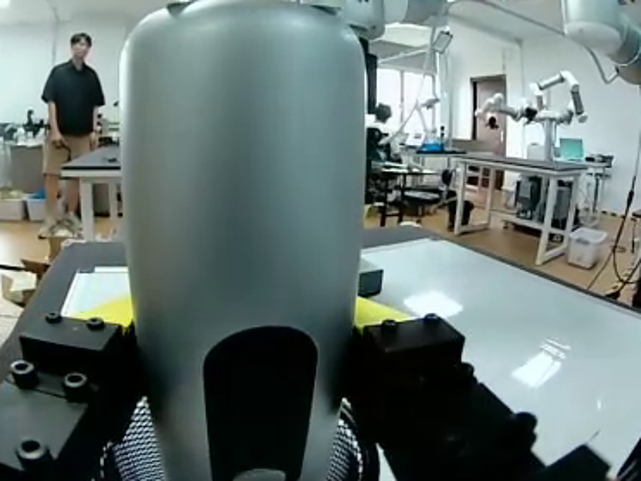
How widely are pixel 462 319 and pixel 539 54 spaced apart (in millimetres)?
6252

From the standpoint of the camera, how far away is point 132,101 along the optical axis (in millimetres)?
66

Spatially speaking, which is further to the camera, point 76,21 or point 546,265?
point 76,21

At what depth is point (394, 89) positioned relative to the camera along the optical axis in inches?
210.19

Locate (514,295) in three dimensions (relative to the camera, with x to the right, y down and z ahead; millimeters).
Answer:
(250, 81, 422)

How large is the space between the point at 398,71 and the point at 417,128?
102.1cm

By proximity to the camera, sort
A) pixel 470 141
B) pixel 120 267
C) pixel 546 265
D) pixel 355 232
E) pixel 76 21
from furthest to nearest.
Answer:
pixel 470 141 → pixel 76 21 → pixel 546 265 → pixel 120 267 → pixel 355 232

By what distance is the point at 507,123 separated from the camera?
18.625 ft

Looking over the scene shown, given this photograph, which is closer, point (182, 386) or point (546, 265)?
point (182, 386)

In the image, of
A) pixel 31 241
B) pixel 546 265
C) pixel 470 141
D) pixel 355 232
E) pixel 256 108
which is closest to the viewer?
pixel 256 108

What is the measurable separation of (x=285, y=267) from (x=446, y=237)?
2.106 feet

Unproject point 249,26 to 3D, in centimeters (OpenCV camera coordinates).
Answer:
(-1.2, -4.0, 5.9)

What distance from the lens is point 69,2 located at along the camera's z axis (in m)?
2.899

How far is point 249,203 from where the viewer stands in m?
0.067

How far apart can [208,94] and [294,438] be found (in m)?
0.081

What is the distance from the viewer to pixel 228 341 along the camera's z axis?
0.073 m

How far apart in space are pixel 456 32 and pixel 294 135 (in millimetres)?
6464

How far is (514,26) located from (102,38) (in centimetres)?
609.7

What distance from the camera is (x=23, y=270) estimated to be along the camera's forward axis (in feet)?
4.241

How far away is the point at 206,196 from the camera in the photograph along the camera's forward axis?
0.216ft

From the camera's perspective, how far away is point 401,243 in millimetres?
629

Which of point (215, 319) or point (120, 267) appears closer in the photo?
point (215, 319)

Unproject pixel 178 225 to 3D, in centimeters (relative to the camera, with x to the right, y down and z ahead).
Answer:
(-2.7, -0.2, 6.8)
